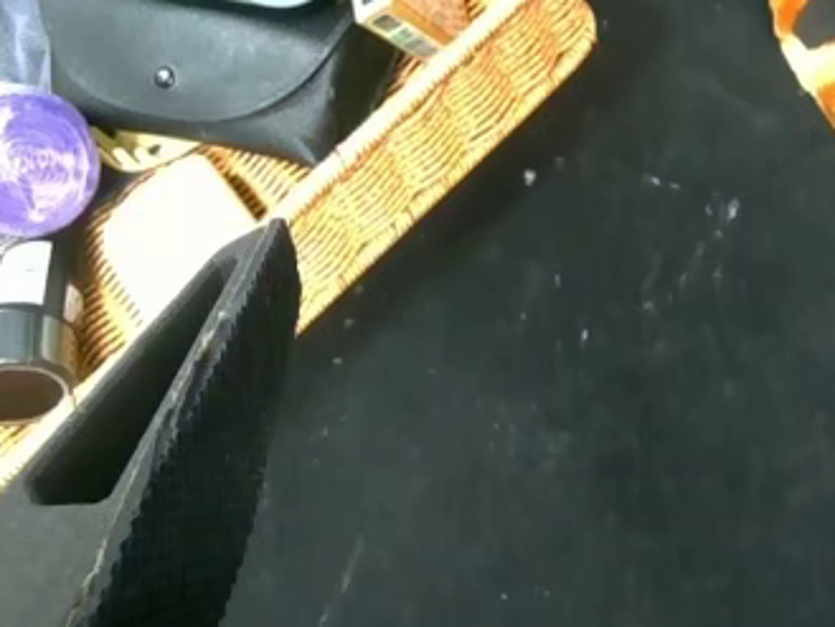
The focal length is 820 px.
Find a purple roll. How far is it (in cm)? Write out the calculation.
Position in the image: (29, 156)
Endpoints: (11, 232), (46, 95)
Span in pixels = √((46 − 11)² + (232 − 95)²) = 141 px
Physical span ≈ 6.1 cm
Depth = focal length × physical span ÷ span in pixels = 820 × 6.1 ÷ 141 = 35.5 cm
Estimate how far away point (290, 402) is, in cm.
35.3
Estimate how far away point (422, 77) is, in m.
0.317
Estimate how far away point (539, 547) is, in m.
0.304
